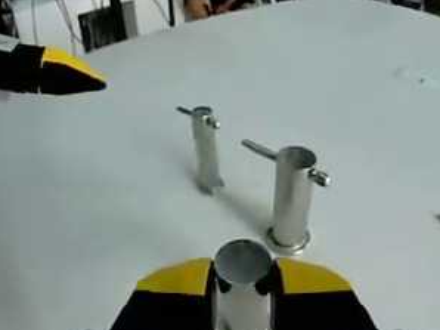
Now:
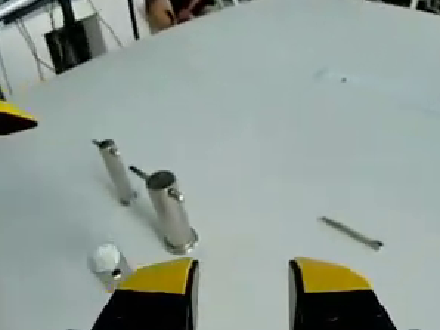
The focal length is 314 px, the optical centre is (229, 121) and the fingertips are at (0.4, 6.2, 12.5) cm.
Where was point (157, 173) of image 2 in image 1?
[289, 150]
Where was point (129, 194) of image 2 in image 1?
[213, 181]
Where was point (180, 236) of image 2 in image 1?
[293, 234]
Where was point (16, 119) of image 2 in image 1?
[78, 74]
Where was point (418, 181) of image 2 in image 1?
out of view
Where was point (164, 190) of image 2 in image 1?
[303, 170]
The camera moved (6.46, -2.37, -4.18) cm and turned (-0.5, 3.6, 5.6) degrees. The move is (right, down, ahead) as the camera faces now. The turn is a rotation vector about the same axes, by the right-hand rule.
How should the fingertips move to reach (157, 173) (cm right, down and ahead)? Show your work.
Same point in image 1: (289, 150)
Lens distortion: small
Without the rotation = (289, 150) rotated by (0.5, -3.6, -5.6) degrees = (271, 142)
Parallax in x = 271 - 157 = 114 px
Pixels from centre = 271 - 229 = 42 px
Depth = (focal length * move right - pixels from centre * move ahead) / parallax = (314 * 6.46 - 42 * (-4.18)) / 114 = (2028.44 - (-175.56)) / 114 = 2204 / 114 = 19.3 cm
Right of the camera ≈ -4.6 cm
Down from the camera ≈ 3.3 cm
From the fingertips = (right, down, depth) - fingertips = (-4.6, 3.3, 19.3) - (0.4, 6.2, 12.5) = (-5.0, -2.9, 6.8) cm
Would the fingertips close on that exact spot? no
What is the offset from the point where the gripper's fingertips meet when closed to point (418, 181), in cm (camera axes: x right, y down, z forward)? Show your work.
Same point in image 1: out of view, so can't triangulate
Depth ≈ 24.1 cm
Right of the camera ≈ 17.0 cm
Down from the camera ≈ 5.4 cm
From the fingertips = (right, down, depth) - fingertips = (17.0, 5.4, 24.1) - (0.4, 6.2, 12.5) = (16.6, -0.8, 11.6) cm
Would the fingertips close on that exact spot? no
